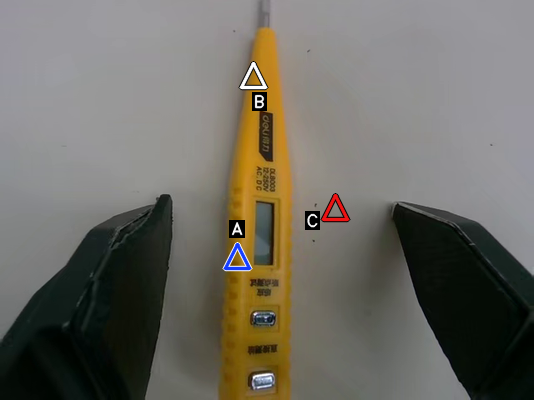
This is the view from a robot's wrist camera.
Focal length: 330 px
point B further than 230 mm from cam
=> No
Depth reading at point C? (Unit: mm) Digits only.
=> 102
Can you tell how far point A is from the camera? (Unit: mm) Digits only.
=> 85
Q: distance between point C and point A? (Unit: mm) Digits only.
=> 36
